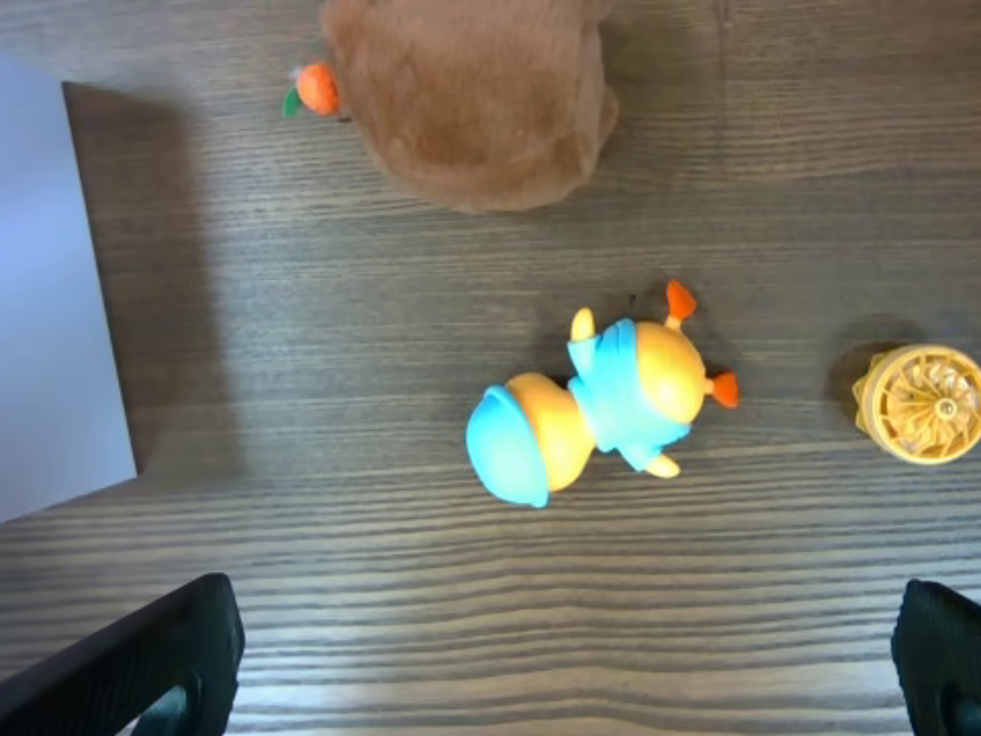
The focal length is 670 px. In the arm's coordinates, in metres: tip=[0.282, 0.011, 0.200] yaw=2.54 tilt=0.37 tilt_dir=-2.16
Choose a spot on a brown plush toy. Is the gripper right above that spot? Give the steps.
Brown plush toy: at (481, 103)
Spot straight below the gripper: (577, 428)
Offset right in the picture ≈ -0.031 m
Offset up in the picture ≈ 0.113 m
Picture right, in the arm's axes = (cos(yaw), sin(yaw)) = (cos(2.54), sin(2.54)) = (-0.824, 0.566)
Picture up, in the arm's axes = (-sin(yaw), cos(yaw)) = (-0.566, -0.824)
Move = offset right * picture right + offset up * picture up = -0.031 * (-0.824, 0.566) + 0.113 * (-0.566, -0.824) = (-0.038, -0.111) m
Goal = tip + move = (0.282, 0.011) + (-0.038, -0.111) = (0.244, -0.100) m
Length of the move = sqrt((-0.038)^2 + (-0.111)^2) = 0.117 m
Lined up (within 0.02 m)? 0.117 >= 0.02, so no
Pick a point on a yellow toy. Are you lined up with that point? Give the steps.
Yellow toy: at (920, 391)
Spot straight below the gripper: (577, 428)
Offset right in the picture ≈ 0.143 m
Offset up in the picture ≈ 0.014 m
Picture right, in the arm's axes = (cos(yaw), sin(yaw)) = (cos(2.54), sin(2.54)) = (-0.824, 0.566)
Picture up, in the arm's axes = (-sin(yaw), cos(yaw)) = (-0.566, -0.824)
Move = offset right * picture right + offset up * picture up = 0.143 * (-0.824, 0.566) + 0.014 * (-0.566, -0.824) = (-0.126, 0.069) m
Goal = tip + move = (0.282, 0.011) + (-0.126, 0.069) = (0.156, 0.080) m
Length of the move = sqrt((-0.126)^2 + 0.069^2) = 0.144 m
Lined up (within 0.02 m)? 0.144 >= 0.02, so no
